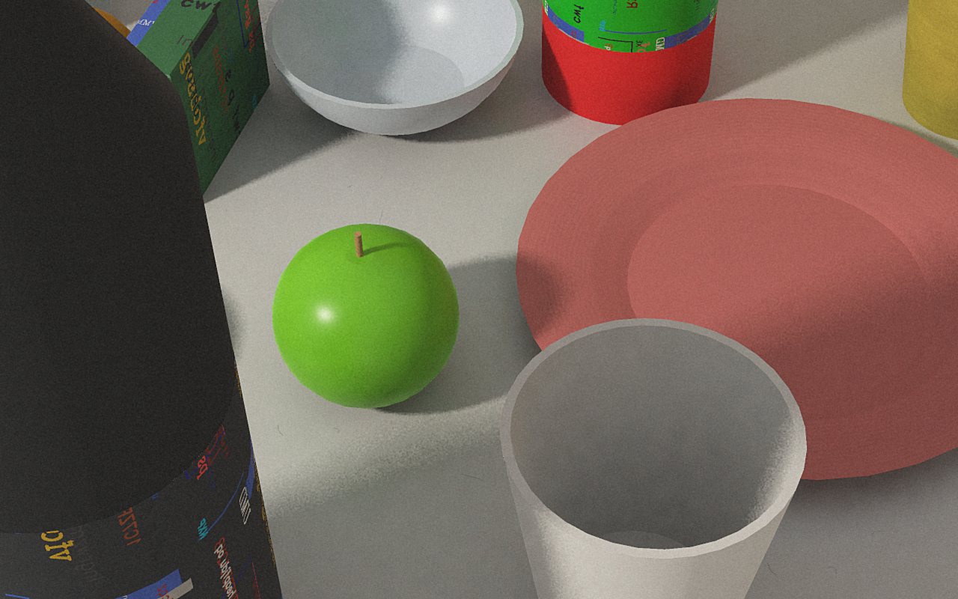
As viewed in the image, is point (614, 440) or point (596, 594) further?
point (614, 440)

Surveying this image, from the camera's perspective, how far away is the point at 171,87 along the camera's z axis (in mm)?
348

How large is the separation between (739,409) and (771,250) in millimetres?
159

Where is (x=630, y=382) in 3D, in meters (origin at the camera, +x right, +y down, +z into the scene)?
(0.048, 0.026, 0.503)

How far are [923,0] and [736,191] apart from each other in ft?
0.35

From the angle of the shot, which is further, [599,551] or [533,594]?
[533,594]

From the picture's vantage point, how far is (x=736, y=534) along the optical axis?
43.5 cm

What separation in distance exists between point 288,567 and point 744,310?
0.662 ft

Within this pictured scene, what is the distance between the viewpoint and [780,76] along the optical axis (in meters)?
0.72

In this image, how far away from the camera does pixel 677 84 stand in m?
0.69

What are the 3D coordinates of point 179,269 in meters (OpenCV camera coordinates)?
(-0.065, -0.007, 0.344)

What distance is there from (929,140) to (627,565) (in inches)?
12.78

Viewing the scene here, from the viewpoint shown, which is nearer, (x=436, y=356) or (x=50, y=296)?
(x=50, y=296)

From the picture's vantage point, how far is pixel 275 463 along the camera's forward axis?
1.879 ft

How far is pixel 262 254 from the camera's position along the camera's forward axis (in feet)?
2.12

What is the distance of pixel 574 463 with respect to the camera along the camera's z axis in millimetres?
516

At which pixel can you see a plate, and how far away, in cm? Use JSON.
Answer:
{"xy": [772, 260], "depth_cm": 63.2}

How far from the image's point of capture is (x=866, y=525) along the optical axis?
55.0 cm
